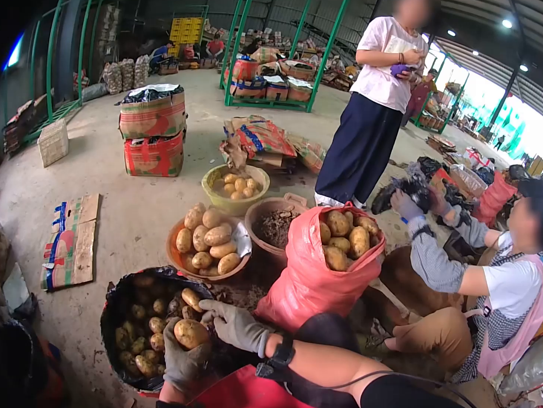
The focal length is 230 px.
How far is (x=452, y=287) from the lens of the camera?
0.43 meters

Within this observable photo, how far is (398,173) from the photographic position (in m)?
2.25

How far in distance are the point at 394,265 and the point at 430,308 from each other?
34.8 centimetres

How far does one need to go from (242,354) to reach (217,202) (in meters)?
0.82

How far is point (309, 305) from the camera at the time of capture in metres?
0.71

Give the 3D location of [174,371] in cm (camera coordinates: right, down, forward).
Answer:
(-20.5, 30.5, 31.9)

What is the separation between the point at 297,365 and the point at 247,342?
106 mm

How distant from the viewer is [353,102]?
107.2cm

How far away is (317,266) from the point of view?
21.85 inches

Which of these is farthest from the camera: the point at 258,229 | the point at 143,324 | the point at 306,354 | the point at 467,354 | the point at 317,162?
the point at 317,162

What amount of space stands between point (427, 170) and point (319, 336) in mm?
2620

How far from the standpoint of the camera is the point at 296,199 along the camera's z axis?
129.2 cm

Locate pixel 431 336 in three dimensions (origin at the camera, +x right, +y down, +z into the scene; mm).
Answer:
(451, 393, 462)

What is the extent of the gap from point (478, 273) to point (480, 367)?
1.560 ft

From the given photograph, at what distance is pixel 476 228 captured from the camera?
663 mm

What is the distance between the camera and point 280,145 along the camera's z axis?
1.61 m

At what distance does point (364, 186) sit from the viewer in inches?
55.22

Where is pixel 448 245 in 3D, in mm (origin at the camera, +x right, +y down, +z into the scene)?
(1114, 259, 1111)

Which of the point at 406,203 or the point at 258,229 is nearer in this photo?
the point at 406,203

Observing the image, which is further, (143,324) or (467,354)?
(143,324)

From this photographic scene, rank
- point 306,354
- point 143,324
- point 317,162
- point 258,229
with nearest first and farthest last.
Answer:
1. point 306,354
2. point 143,324
3. point 258,229
4. point 317,162

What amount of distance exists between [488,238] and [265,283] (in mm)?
1039

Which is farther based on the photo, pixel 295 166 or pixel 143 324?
pixel 295 166
